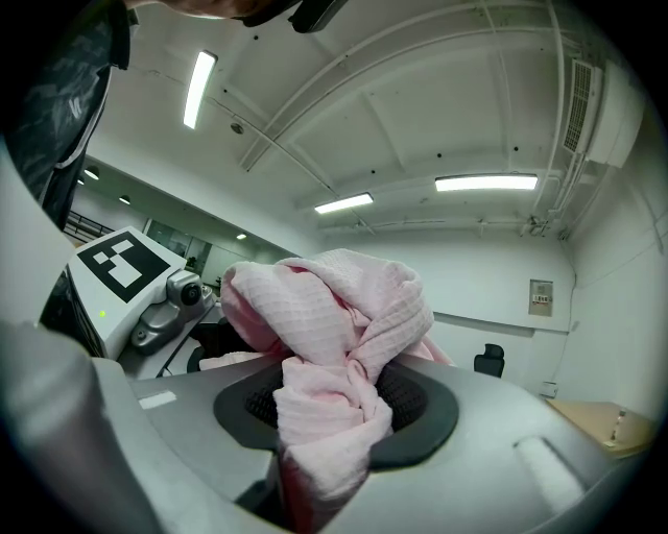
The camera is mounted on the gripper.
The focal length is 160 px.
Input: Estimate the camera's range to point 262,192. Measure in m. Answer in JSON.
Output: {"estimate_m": 3.26}
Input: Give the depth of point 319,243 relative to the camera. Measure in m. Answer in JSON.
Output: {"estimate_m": 4.74}
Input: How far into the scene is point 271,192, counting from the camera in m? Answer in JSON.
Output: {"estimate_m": 3.42}
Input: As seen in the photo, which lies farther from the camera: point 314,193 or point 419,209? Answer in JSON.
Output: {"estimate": "point 314,193"}
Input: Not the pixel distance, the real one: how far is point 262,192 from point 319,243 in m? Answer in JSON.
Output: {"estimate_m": 2.17}
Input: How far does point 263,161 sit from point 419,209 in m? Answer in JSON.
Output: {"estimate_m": 3.17}
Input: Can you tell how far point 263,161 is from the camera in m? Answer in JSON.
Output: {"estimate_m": 2.56}
